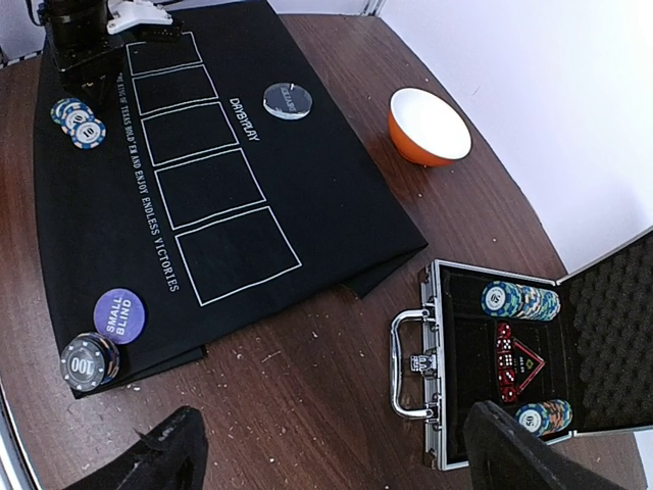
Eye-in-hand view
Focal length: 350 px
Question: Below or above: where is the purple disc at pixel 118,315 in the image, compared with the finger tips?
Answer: Above

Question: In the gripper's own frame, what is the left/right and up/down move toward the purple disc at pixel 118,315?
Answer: Left: 17.4 centimetres; down: 6.3 centimetres

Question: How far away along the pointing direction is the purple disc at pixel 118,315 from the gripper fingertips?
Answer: About 13.5 centimetres

